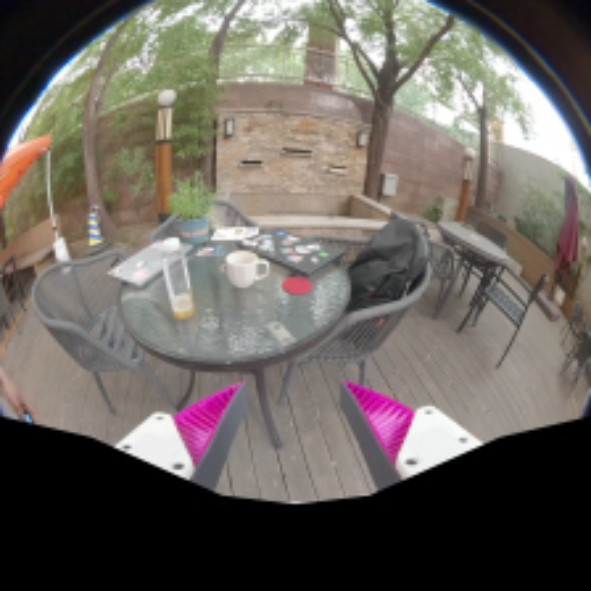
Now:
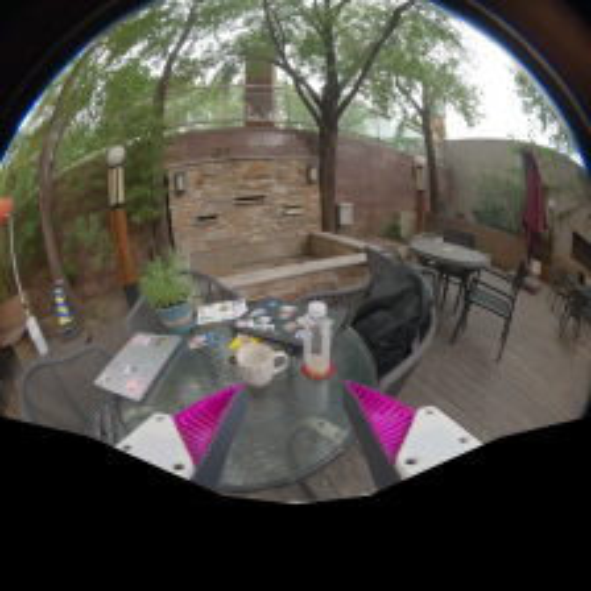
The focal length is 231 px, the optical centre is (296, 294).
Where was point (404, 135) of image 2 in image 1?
[462, 127]
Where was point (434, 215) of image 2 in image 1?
[476, 209]
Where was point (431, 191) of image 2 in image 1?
[478, 186]
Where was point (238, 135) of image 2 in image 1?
[293, 92]
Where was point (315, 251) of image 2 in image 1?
[353, 213]
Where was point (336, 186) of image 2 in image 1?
[384, 156]
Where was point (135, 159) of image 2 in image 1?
[186, 102]
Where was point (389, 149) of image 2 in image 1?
[443, 134]
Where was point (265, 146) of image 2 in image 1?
[318, 105]
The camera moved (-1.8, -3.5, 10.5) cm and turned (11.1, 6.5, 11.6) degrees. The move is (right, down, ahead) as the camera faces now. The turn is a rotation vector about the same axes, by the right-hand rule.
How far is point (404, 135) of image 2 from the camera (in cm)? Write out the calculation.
Match in image 1: (462, 127)
Lens distortion: too large to triangulate
Depth ~ 414.6 cm
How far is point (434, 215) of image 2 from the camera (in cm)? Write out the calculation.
Match in image 1: (476, 209)
Lens distortion: too large to triangulate
Depth ~ 474.7 cm
